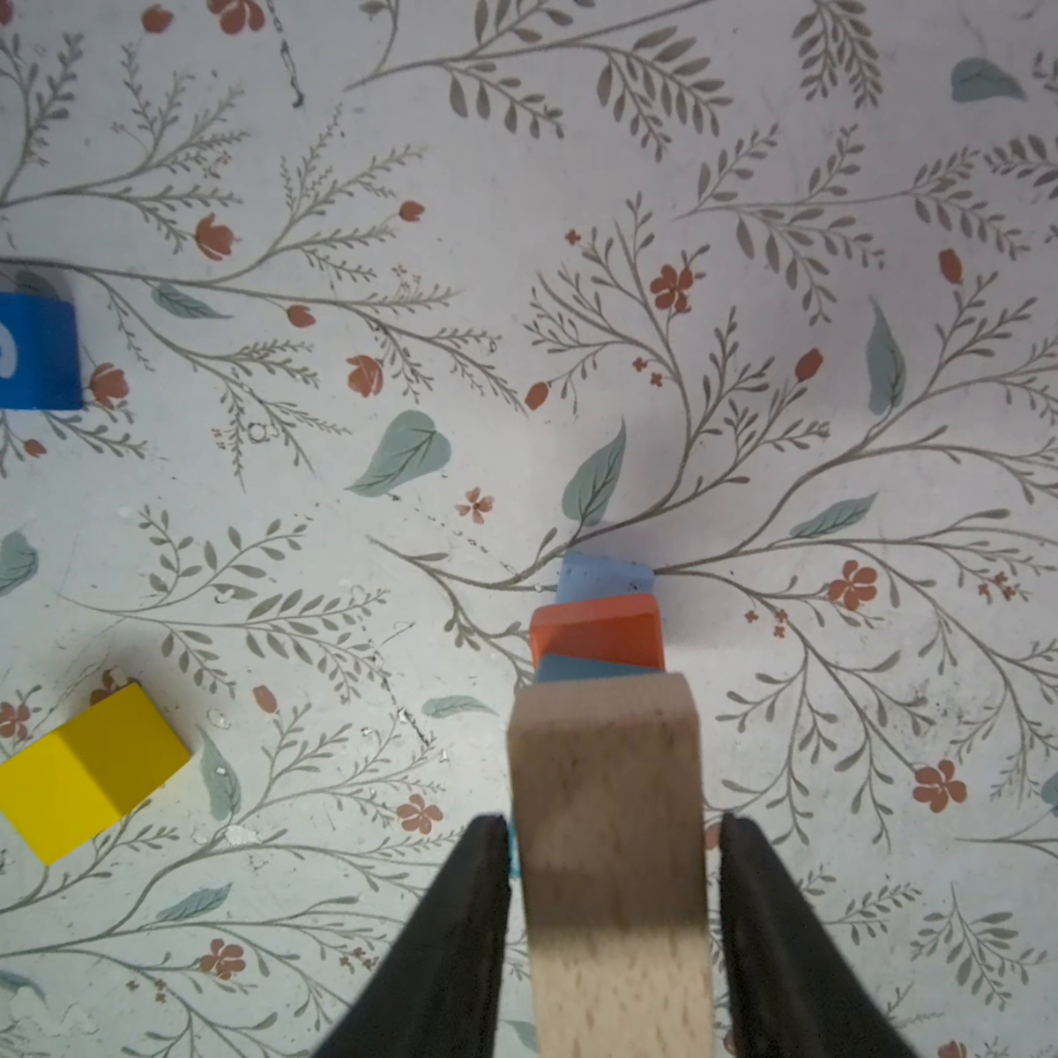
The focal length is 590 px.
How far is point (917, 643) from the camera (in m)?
0.198
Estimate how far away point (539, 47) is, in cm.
16.9
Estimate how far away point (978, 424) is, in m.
0.188
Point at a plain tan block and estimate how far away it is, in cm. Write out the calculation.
Position in the image: (605, 747)
Endpoints: (522, 873), (704, 864)
Apparent span = √((704 − 522)² + (873 − 864)²) = 182 px
Physical span ≈ 2.7 cm
Depth = focal length × physical span / apparent span = 590 × 2.7 / 182 = 8.8 cm
